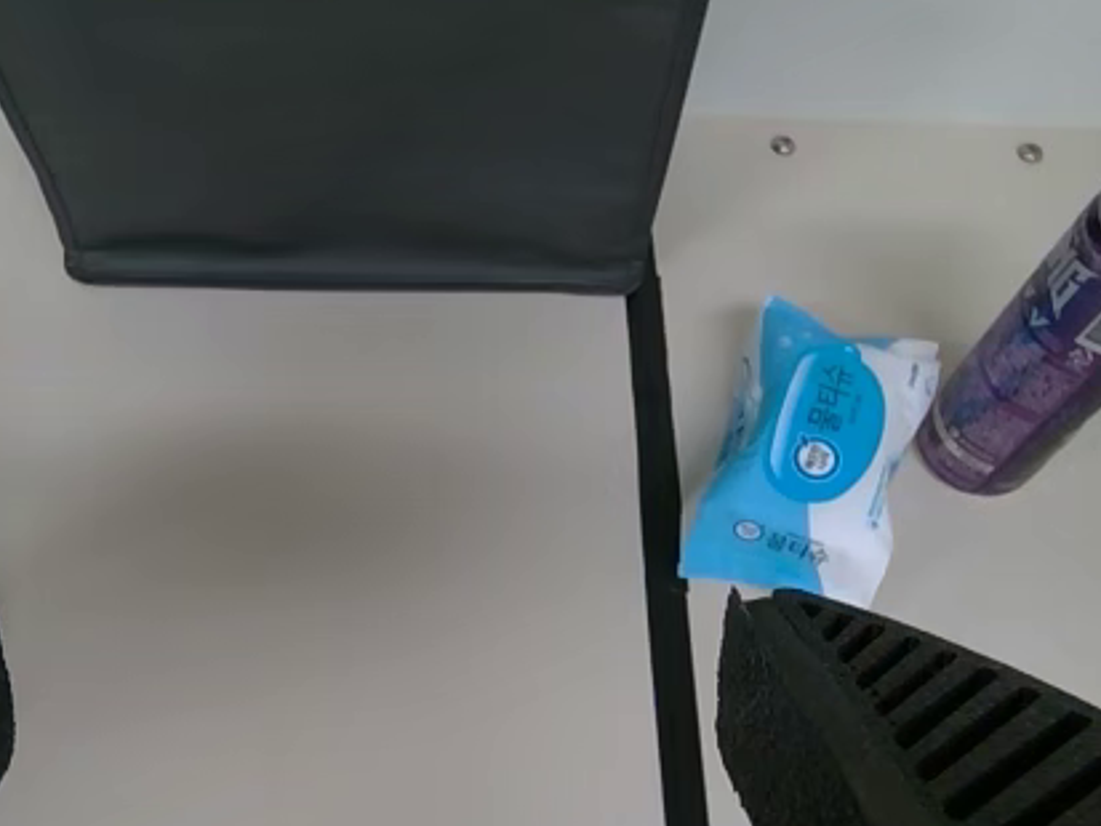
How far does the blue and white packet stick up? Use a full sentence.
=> As it sits, the blue and white packet is 5.6 centimetres tall.
